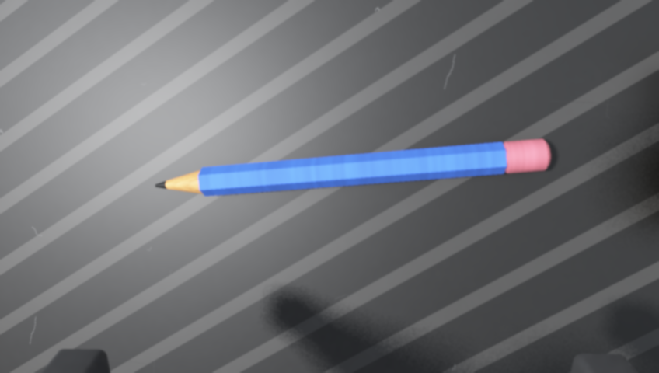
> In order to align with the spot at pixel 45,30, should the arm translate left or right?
Left.
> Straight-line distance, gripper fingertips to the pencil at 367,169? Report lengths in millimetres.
63 millimetres.
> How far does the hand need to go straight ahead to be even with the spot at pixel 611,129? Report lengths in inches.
2.4 inches.
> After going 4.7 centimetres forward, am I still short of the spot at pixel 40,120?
Yes.
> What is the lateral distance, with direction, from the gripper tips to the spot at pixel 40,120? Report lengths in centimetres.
10.7 centimetres to the left.
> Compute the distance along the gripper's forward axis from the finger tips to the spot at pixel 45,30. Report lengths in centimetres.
8.8 centimetres.
